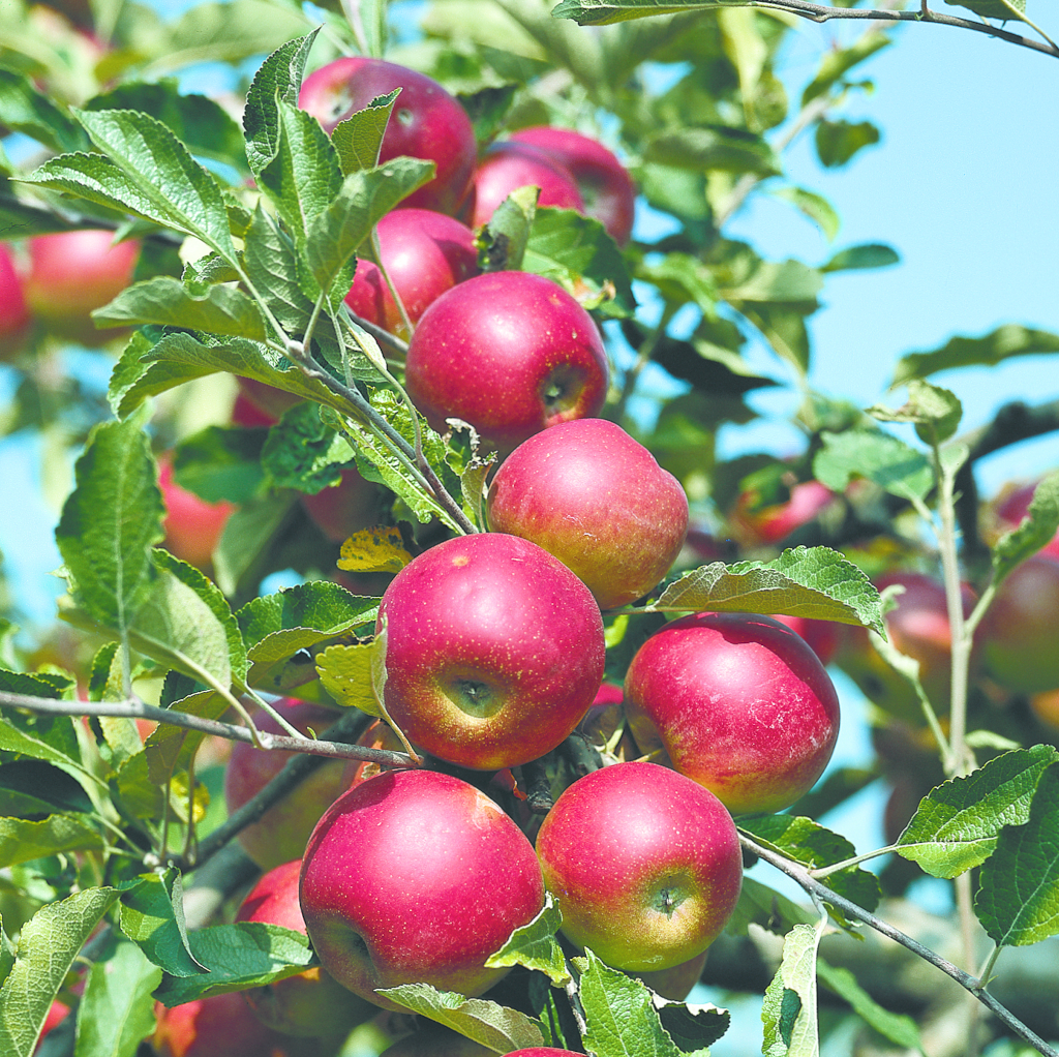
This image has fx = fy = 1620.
Query: What's the distance from my viewpoint to the ripe apple at [415, 884], in centimetres? Tell me briefly.
Result: Roughly 49.6 centimeters from the viewpoint.
Query: Quick one: depth of the green leaf at [780, 589], in centimetres? Answer in a sentence.
Result: It's 53.9 centimeters away.
Query: Depth reading at point [656, 780], in centimetres? Tell me briefly.
Result: Around 52.5 centimeters.
Query: Could you estimate how far point [630, 896] is from the camera, in centimetres? Answer in a sentence.
Result: It's roughly 50.9 centimeters from the lens.
Query: So how far is the green leaf at [780, 589] from the ripe apple at [415, 884], in centimetres? Answer in a sentence.
Result: They're about 15.4 centimeters apart.
Query: What's the 3D distance point [630, 896] to point [511, 562], in centimetres? Tell me briefly.
Result: About 11.2 centimeters, straight-line.
Query: Depth reading at point [511, 562], in centimetres? Answer in a sentence.
Result: The camera is 51.8 centimeters from point [511, 562].
